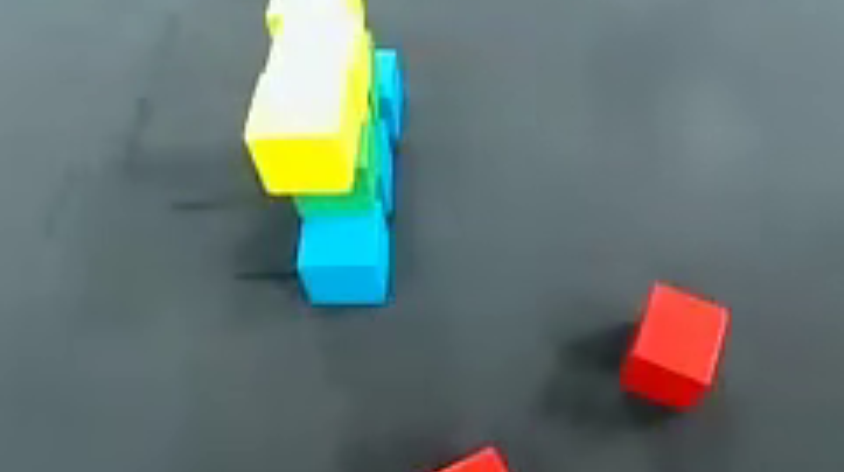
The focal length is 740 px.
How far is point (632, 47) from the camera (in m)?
0.339
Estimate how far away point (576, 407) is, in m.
0.262
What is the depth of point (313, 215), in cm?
27.7
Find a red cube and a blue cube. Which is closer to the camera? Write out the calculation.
Red cube: at (681, 330), depth: about 23.9 cm
Blue cube: at (337, 242), depth: about 27.3 cm
Depths: 23.9 < 27.3
Answer: red cube
